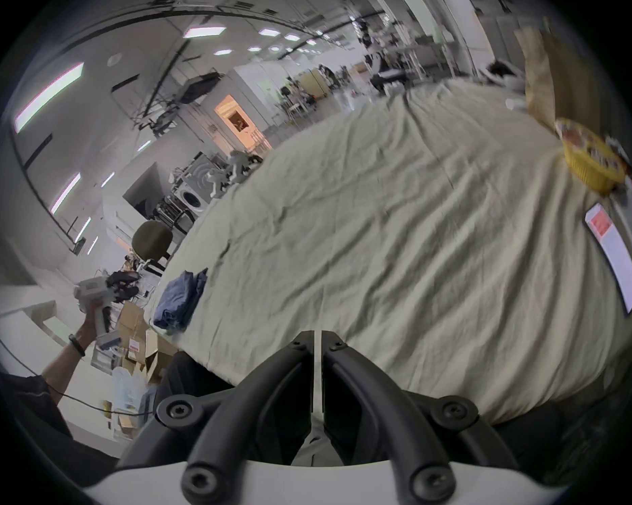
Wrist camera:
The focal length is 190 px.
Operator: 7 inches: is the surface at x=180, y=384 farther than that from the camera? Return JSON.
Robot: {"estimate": true}
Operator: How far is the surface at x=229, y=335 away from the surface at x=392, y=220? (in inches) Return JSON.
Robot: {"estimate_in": 12.6}
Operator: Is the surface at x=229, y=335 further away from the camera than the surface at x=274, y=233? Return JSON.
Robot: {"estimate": false}
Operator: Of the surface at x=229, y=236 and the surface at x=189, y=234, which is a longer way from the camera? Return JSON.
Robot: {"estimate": "surface at x=189, y=234"}
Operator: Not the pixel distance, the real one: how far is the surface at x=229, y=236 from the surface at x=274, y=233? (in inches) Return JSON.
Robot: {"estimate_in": 8.6}
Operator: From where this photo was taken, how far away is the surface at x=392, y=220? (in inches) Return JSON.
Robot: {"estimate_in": 10.0}
